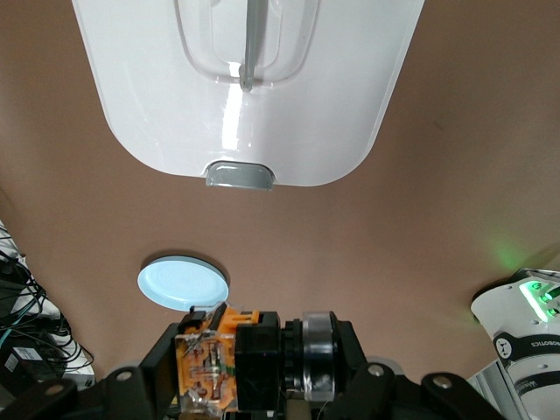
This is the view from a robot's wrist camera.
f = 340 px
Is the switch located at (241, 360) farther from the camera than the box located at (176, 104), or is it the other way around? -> the box
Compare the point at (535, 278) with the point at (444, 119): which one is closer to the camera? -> the point at (444, 119)
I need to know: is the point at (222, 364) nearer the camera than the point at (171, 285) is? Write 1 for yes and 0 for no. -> 1
